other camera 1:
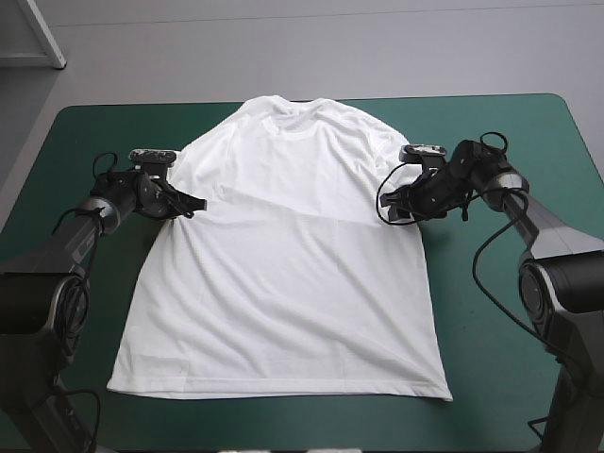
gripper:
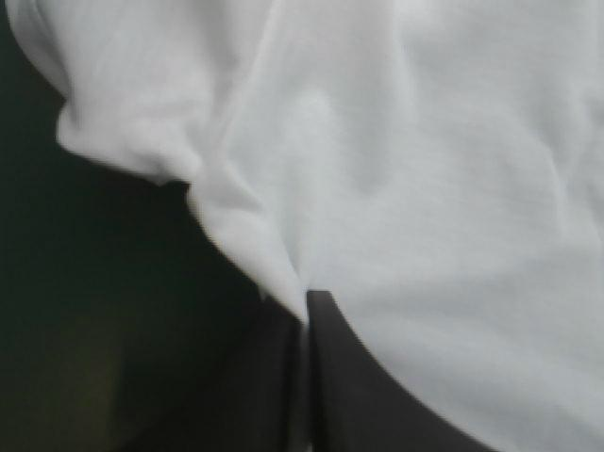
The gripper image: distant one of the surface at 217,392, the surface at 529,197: The surface at 529,197
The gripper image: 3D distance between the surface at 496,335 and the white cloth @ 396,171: 5.3 centimetres
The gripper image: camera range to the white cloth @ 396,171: 13.6 centimetres
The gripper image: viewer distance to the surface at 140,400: 12.6 centimetres
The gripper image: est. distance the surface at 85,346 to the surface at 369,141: 9.7 centimetres
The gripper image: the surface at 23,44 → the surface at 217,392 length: 12.1 centimetres
